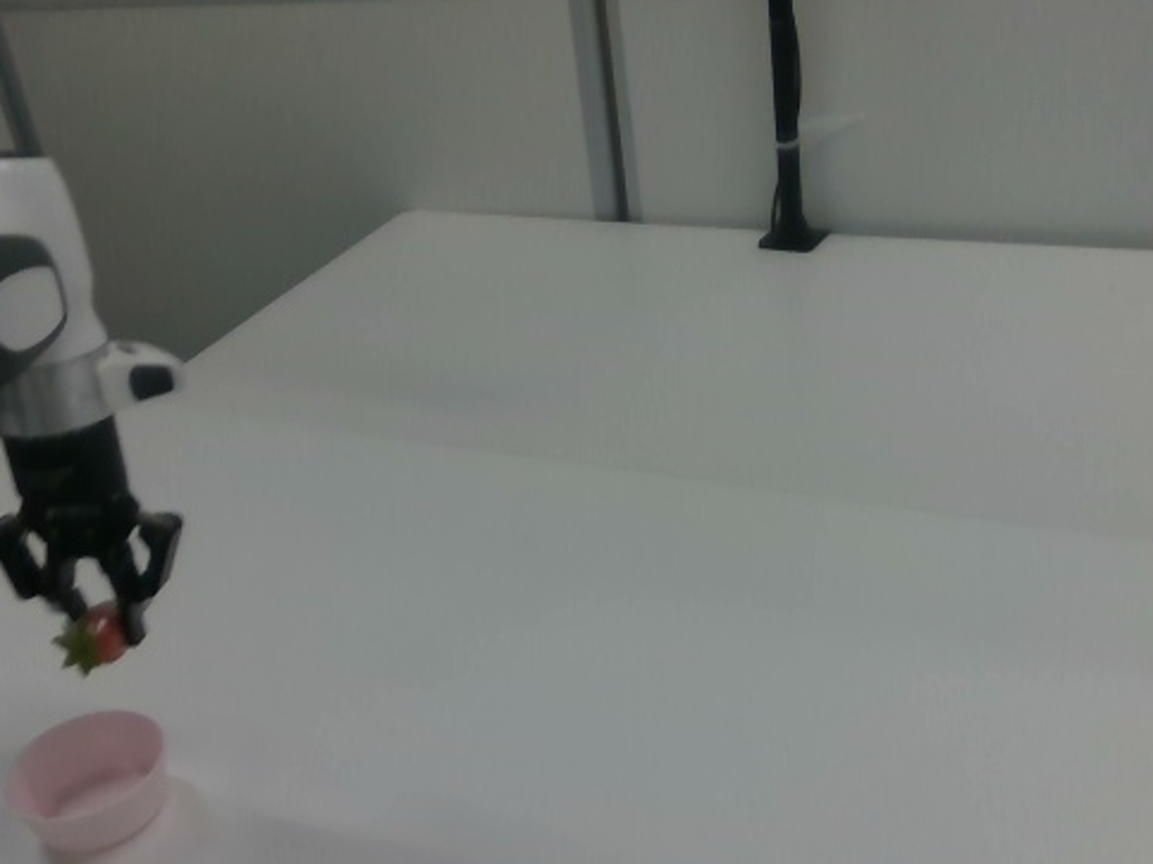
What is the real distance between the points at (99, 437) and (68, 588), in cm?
12.8
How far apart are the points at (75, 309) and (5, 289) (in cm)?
9.6
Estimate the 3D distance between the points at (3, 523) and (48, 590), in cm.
5.7
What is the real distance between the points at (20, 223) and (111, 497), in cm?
20.4
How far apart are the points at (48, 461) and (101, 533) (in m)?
0.07
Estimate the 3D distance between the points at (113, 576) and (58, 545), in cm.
4.3
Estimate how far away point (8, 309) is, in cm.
85.2
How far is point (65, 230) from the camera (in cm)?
92.6
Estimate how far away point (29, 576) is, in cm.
104.0
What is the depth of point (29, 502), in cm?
98.6
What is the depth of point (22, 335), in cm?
86.6
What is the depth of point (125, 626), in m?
1.05
